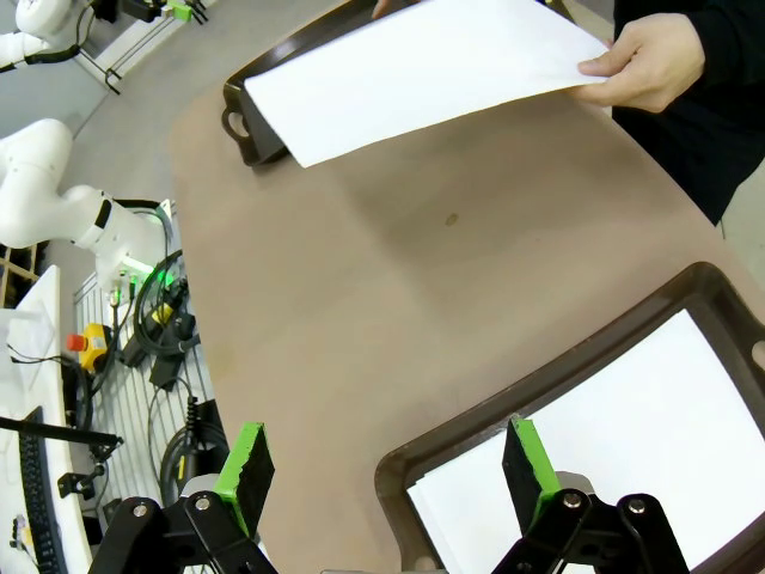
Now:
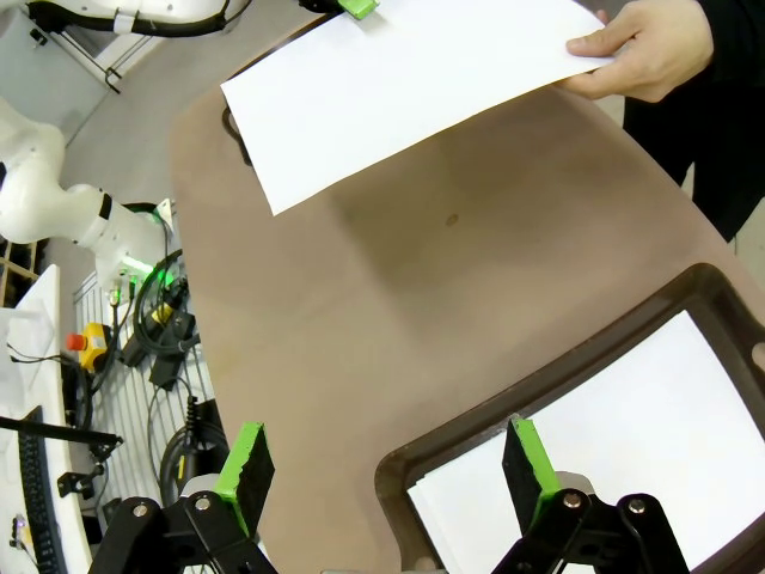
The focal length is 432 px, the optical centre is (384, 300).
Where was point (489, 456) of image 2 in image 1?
[488, 455]
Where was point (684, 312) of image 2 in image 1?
[684, 311]
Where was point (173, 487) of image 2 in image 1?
[174, 487]
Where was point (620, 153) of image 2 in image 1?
[620, 152]
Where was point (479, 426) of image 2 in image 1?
[479, 425]
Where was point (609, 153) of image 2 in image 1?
[608, 152]
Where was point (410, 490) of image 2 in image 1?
[410, 490]
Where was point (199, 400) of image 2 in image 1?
[199, 400]
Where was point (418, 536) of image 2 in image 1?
[418, 535]
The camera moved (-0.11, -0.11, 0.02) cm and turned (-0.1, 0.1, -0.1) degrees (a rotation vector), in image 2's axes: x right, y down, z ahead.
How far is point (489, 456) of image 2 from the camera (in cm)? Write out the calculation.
In image 1: (488, 455)
Lens distortion: too large to triangulate
Depth by eye ≈ 36.7 cm
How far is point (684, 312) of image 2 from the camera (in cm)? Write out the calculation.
In image 1: (684, 311)
Lens distortion: too large to triangulate
Depth by eye ≈ 34.3 cm
